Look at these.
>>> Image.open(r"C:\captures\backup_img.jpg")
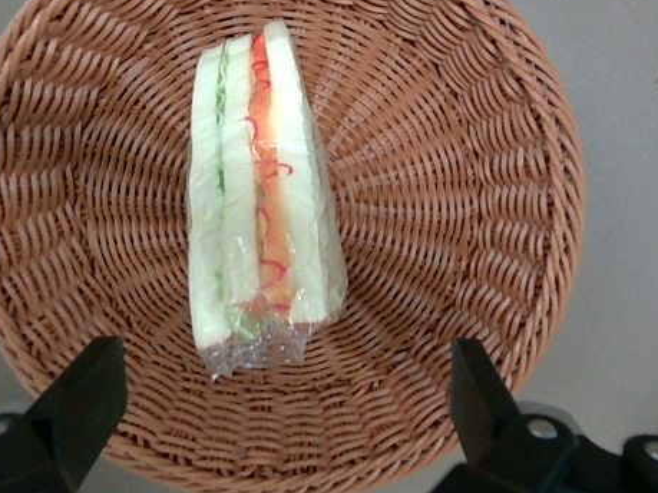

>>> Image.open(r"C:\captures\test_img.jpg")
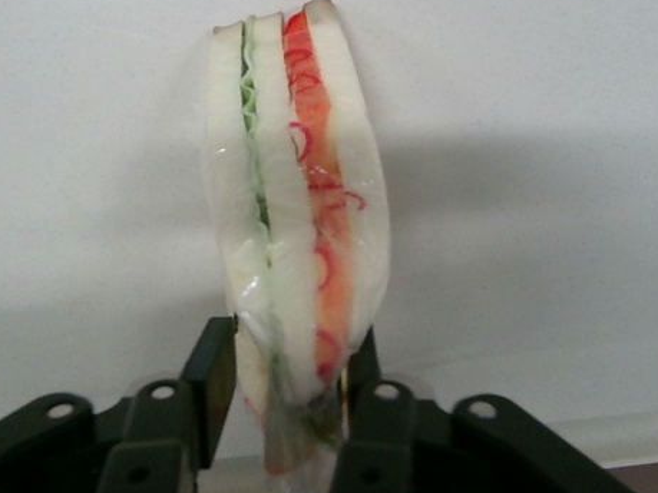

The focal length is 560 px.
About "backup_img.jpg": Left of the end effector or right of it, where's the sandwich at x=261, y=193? It's left for the sandwich at x=261, y=193.
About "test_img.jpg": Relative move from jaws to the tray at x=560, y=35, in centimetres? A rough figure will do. Roughly 10 cm to the right, 9 cm up and 7 cm forward.
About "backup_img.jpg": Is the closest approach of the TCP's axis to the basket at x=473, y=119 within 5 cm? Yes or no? no
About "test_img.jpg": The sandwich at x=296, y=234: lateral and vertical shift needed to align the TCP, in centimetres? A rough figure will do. I'd say 0 cm to the right and 4 cm up.
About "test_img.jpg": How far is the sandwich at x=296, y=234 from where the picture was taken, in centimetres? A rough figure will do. Looks like 14 cm.
